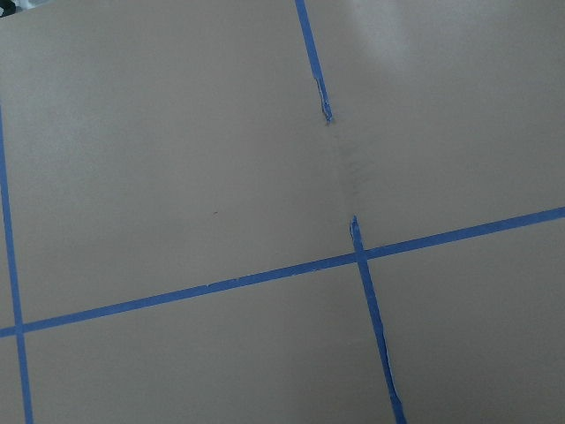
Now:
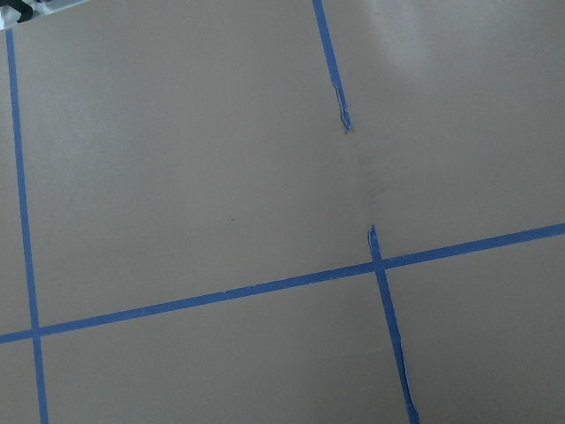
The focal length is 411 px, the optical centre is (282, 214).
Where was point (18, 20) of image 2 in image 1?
[1, 16]
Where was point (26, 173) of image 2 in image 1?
[8, 169]
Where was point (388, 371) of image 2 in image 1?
[371, 361]
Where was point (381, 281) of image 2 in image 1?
[364, 271]
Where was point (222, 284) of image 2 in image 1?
[206, 278]
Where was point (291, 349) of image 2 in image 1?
[275, 341]
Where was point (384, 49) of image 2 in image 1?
[365, 40]
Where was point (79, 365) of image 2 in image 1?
[63, 361]
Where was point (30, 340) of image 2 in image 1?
[13, 337]
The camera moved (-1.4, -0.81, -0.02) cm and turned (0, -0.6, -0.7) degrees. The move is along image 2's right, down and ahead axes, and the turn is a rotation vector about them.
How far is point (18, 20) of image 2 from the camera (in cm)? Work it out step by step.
Same point in image 1: (1, 16)
Lens distortion: small
Corrected for the turn = (1, 16) rotated by (0, 0.6, 0.7) degrees = (10, 14)
Shift in x = 10 - 18 = -8 px, too small to triangulate
Depth by eye: about 65.2 cm
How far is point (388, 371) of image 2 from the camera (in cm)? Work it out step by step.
Same point in image 1: (371, 361)
Lens distortion: small
Corrected for the turn = (371, 361) rotated by (0, 0.6, 0.7) degrees = (374, 362)
Shift in x = 374 - 388 = -14 px
Pixels from centre = 374 - 282 = 92 px
Depth = (focal length * move right - pixels from centre * move ahead) / shift = (411 * (-1.4) - 92 * (-0.02)) / (-14) = (-575.4 - (-1.84)) / (-14) = -573.56 / (-14) = 41.0 cm
